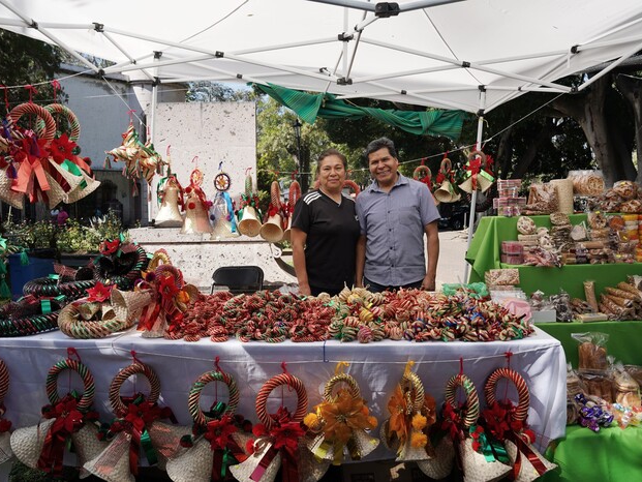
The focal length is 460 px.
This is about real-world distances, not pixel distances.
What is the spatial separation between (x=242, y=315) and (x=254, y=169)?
10.7ft

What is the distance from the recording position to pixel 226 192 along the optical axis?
435cm

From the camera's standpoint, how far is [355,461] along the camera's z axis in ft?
7.04

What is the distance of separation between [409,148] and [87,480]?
14.5 metres

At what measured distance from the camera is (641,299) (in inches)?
112

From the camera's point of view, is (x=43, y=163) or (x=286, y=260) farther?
(x=286, y=260)

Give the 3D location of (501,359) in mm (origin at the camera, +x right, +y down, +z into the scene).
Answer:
(799, 523, 2031)

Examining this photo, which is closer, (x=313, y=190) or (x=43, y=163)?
(x=43, y=163)

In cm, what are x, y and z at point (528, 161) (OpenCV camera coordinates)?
(673, -256, 1487)

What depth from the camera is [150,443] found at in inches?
78.1

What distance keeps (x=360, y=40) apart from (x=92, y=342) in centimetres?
309

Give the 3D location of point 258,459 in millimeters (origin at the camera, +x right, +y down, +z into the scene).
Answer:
(-247, 874, 1865)

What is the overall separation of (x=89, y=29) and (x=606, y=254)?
445 centimetres

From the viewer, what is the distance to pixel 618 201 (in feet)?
10.9

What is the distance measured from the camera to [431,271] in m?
2.95

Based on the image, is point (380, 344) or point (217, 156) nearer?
point (380, 344)

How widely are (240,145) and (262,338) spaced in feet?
11.9

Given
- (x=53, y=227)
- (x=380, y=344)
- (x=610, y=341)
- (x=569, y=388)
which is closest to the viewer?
(x=380, y=344)

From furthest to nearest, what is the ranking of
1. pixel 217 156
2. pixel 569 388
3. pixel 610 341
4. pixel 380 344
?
pixel 217 156, pixel 610 341, pixel 569 388, pixel 380 344

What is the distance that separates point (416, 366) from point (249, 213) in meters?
2.45

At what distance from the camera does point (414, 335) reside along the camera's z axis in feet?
6.75

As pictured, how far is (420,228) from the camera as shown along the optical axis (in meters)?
2.98

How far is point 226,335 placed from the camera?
6.93ft
